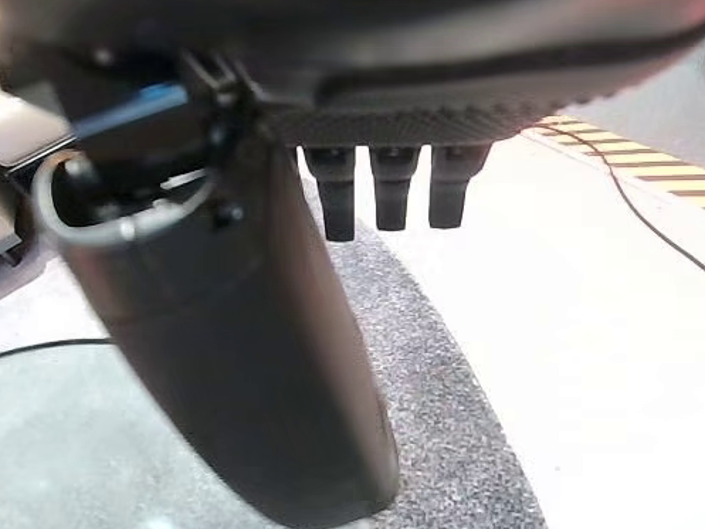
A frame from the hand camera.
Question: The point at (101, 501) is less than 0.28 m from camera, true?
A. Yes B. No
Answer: B

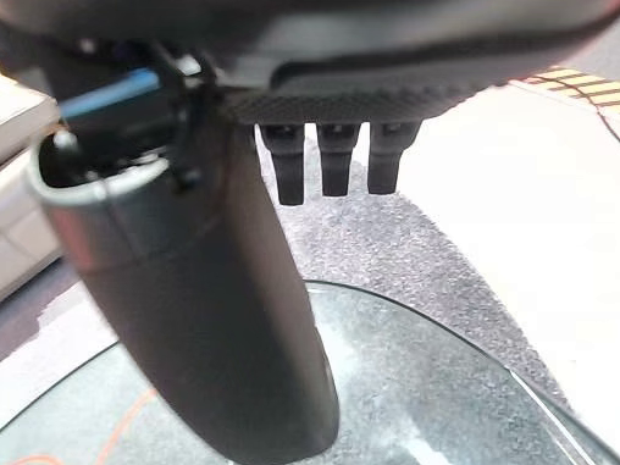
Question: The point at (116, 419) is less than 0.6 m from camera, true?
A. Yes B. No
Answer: A

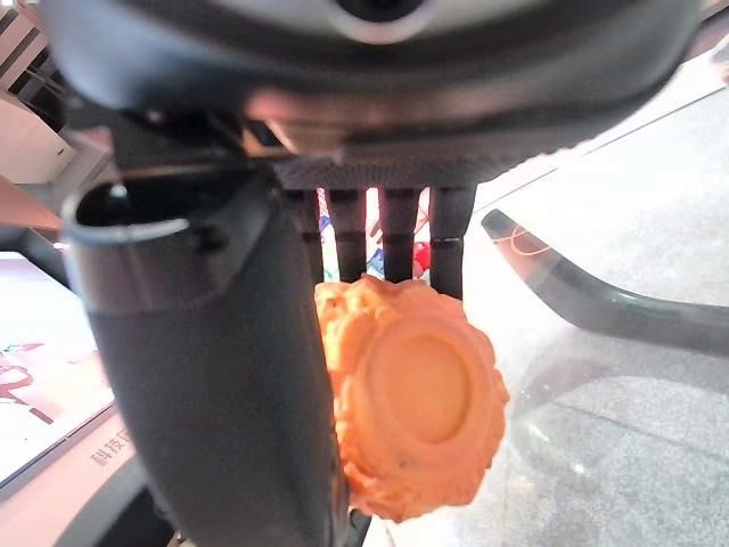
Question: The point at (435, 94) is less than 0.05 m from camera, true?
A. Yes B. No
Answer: B

